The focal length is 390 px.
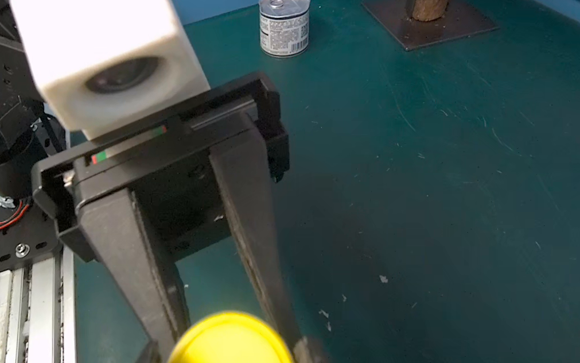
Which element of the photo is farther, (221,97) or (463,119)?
(463,119)

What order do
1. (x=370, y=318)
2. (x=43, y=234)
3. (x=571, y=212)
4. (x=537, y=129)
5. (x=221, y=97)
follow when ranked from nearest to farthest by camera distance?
(x=221, y=97) < (x=370, y=318) < (x=43, y=234) < (x=571, y=212) < (x=537, y=129)

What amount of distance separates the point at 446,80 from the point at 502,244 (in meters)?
0.229

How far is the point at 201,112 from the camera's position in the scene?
15.8 cm

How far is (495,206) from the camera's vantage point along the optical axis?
41.4cm

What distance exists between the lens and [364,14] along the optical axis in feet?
2.121

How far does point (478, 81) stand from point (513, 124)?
0.077 m

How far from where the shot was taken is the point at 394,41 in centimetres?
59.6

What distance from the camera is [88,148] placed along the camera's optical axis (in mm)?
153

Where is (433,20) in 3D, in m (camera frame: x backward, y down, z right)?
(-0.621, -0.233, 0.215)

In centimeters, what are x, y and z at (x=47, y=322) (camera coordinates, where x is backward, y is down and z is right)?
(-32.7, 11.8, -22.0)

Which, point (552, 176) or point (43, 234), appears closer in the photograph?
point (43, 234)

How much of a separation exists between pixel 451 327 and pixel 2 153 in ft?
1.391

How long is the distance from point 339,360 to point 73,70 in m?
0.301

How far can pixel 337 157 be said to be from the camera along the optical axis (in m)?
0.451

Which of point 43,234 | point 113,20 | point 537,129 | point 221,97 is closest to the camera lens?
point 113,20

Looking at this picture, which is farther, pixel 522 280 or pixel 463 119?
pixel 463 119

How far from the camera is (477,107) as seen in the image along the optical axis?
503mm

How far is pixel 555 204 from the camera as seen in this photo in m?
0.417

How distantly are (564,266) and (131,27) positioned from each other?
0.411m

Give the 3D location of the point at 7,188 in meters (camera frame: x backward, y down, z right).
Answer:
(-0.360, 0.007, -0.295)

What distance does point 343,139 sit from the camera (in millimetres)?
470

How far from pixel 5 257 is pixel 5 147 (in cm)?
10.7
